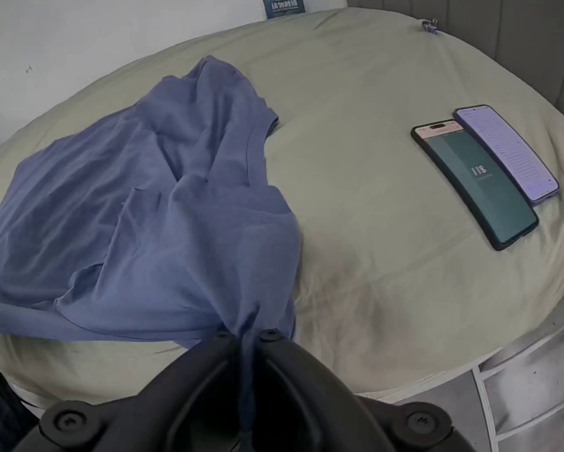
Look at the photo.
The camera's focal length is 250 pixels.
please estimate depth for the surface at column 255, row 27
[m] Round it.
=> It's about 0.66 meters away.
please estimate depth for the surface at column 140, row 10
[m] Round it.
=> It's about 0.66 meters away.
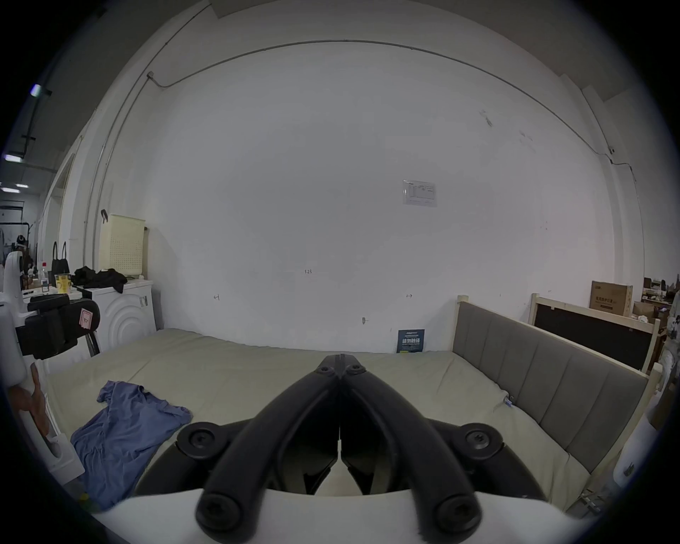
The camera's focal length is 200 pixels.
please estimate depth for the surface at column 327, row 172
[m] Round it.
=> It's about 1.12 meters away.
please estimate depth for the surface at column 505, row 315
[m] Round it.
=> It's about 1.15 meters away.
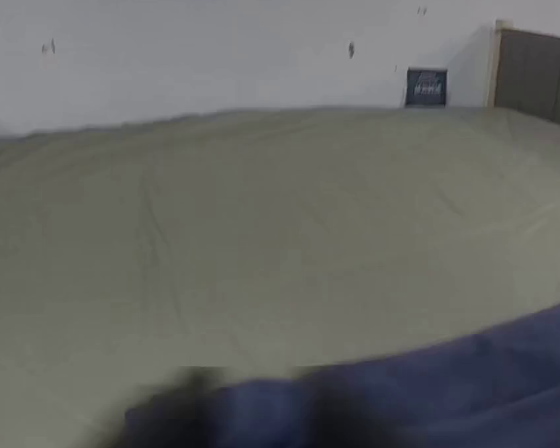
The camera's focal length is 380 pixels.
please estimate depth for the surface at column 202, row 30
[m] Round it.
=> It's about 1.02 meters away.
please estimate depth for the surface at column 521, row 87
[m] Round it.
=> It's about 1.07 meters away.
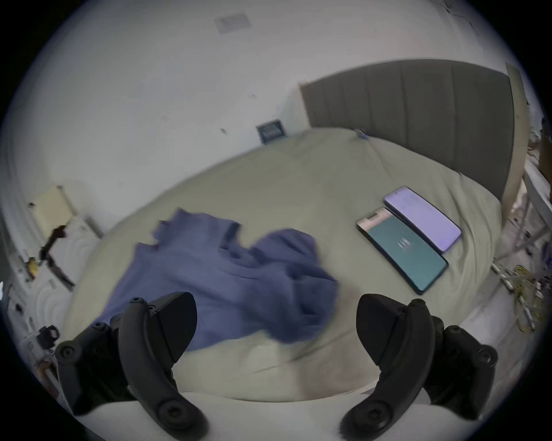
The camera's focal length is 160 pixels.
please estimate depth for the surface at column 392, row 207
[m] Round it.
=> It's about 0.27 meters away.
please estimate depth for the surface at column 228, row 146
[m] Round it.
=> It's about 1.03 meters away.
